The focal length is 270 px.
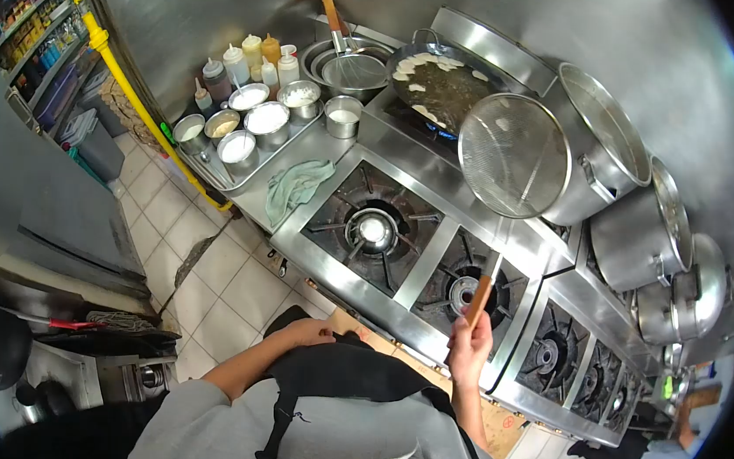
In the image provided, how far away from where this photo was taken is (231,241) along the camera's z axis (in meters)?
1.387

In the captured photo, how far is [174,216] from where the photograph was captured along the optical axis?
4.457ft

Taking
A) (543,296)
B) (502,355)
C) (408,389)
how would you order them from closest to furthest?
(408,389) < (502,355) < (543,296)

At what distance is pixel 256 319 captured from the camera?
124.8 cm

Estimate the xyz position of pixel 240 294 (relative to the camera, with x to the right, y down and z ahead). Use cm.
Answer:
(-67.6, 35.6, 130.5)

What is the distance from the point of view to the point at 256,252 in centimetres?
138.5

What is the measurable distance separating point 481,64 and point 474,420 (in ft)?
3.092

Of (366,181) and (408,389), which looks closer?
(408,389)

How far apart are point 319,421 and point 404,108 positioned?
724mm

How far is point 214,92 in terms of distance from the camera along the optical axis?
676mm

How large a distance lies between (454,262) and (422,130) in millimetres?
381

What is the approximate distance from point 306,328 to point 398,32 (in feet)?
3.568

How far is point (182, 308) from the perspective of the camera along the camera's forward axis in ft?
4.015

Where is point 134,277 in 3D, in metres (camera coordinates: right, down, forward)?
(-1.336, 0.291, 1.108)

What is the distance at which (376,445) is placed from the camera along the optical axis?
7.38 inches

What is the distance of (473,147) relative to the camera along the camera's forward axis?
410mm

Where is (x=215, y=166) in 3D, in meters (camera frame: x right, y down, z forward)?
(-0.469, -0.193, 0.728)

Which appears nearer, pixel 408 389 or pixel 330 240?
pixel 408 389

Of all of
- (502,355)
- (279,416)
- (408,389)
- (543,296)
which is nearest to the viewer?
(279,416)

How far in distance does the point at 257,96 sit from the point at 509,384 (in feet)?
3.925

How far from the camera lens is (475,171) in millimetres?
423

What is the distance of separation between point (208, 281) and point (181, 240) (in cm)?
32.1
